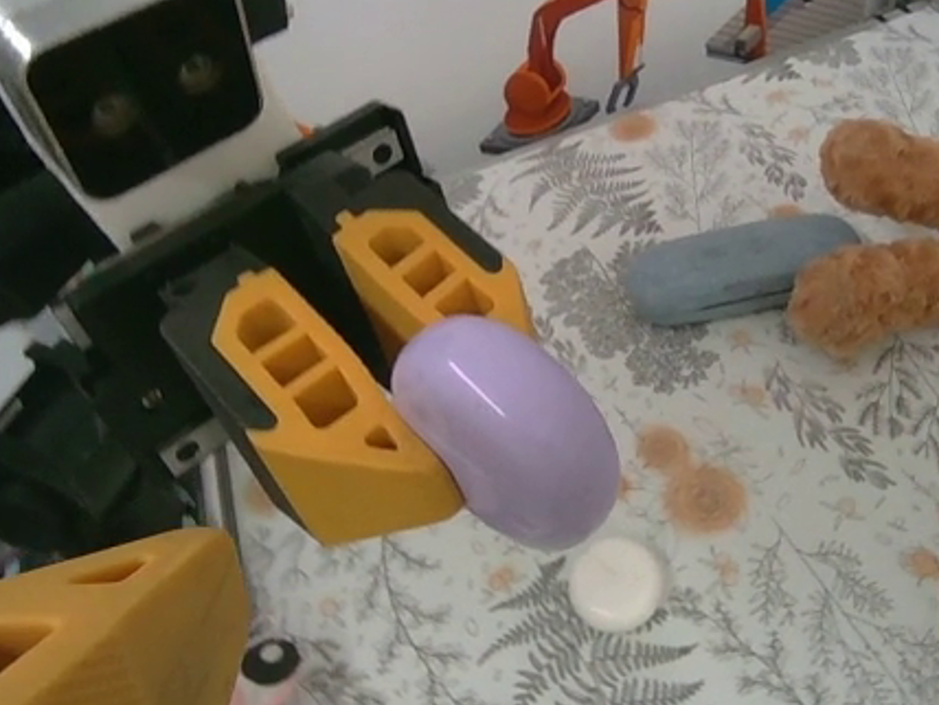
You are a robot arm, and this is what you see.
Q1. I need the width of the white round disc at pixel (615,583).
A1. 51 millimetres

Q2. Which object lies further away from the lens, the pink earbud at pixel (257,697) or the white round disc at pixel (615,583)?
A2. the white round disc

Q3. Estimate the true distance between the white round disc at pixel (615,583) and the pink earbud at pixel (257,697).
A3. 181 millimetres

